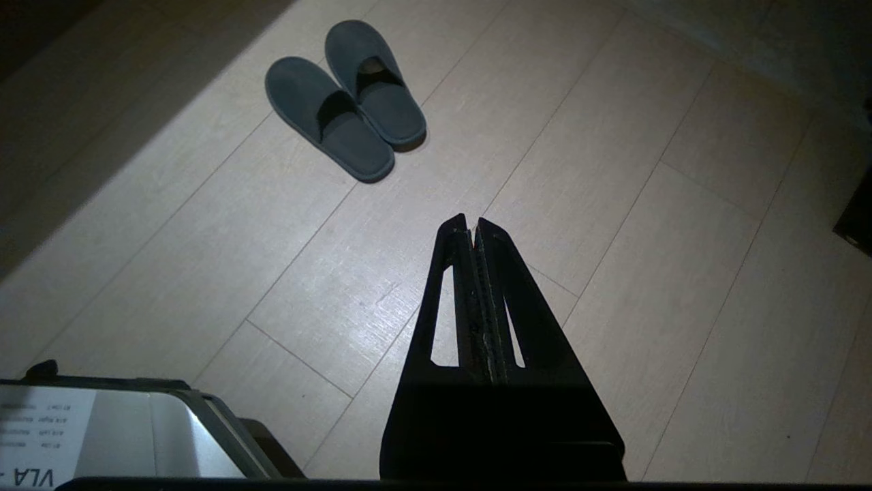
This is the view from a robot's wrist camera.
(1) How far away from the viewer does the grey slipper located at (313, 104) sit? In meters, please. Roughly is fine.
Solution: around 0.69 m
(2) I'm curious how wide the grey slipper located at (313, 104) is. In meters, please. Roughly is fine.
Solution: around 0.10 m
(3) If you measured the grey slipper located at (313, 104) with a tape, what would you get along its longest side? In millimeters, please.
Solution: around 277 mm
